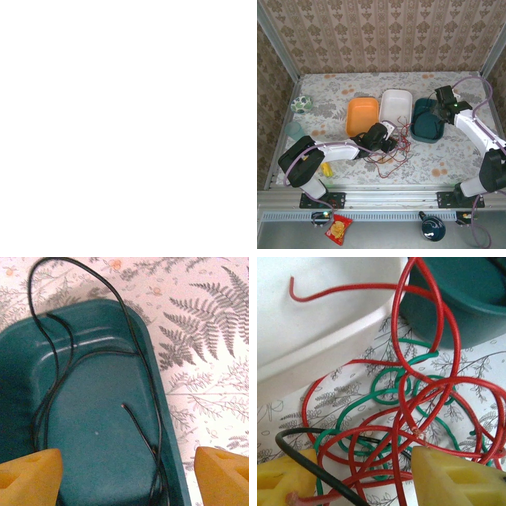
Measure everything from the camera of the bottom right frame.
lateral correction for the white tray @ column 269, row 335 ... left 0.08 meters
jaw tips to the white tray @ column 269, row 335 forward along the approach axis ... 0.10 meters
